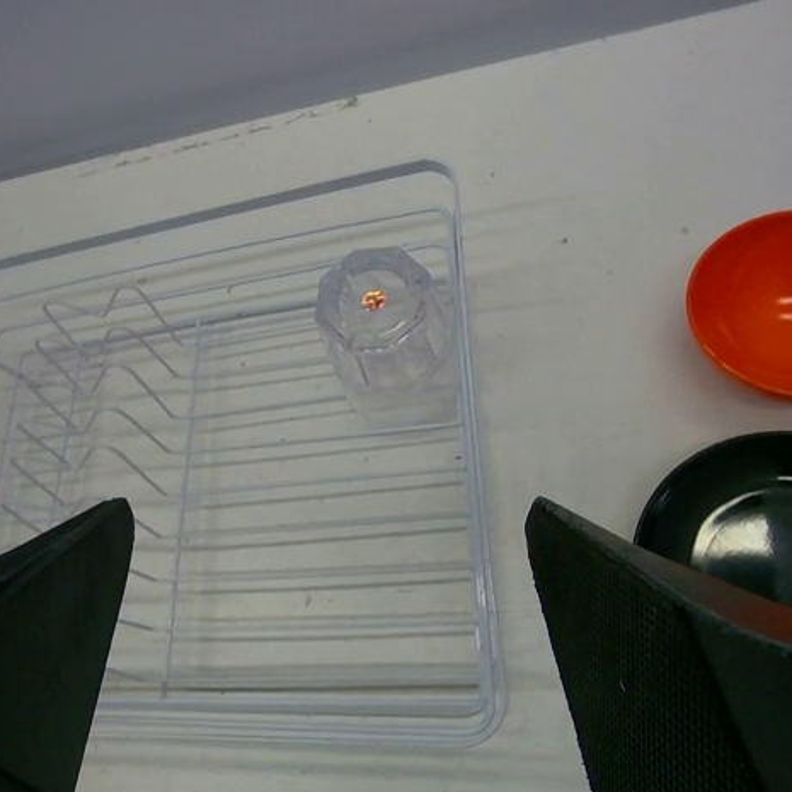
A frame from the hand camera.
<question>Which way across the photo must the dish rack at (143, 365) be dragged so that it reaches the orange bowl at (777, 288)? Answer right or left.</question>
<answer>right</answer>
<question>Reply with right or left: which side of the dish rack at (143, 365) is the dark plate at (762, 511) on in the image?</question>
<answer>right</answer>
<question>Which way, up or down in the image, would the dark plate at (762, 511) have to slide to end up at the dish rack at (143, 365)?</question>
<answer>up</answer>
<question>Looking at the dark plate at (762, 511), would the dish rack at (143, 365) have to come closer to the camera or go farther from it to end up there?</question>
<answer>closer</answer>
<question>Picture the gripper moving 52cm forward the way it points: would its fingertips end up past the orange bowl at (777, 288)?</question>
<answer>yes</answer>
